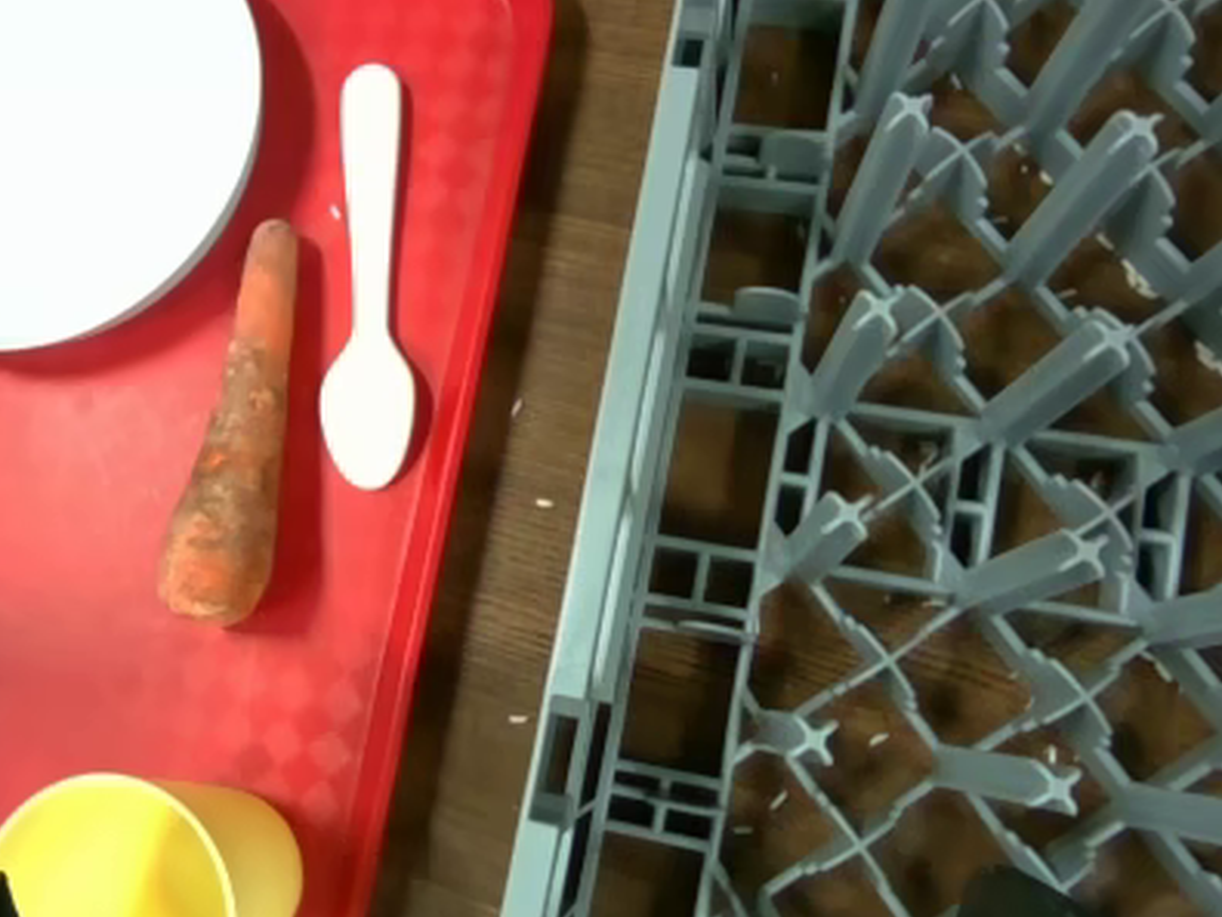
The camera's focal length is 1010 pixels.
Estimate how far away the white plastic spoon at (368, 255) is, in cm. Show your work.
Actual span ≈ 15.9 cm
Opposite edges: (368, 66), (368, 489)
Apparent span = 489 - 66 = 423 px
Depth = focal length × actual span / apparent span = 1010 × 15.9 / 423 = 38.0 cm
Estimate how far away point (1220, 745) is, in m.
0.28
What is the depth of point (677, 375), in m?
0.31
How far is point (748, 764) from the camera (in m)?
0.31
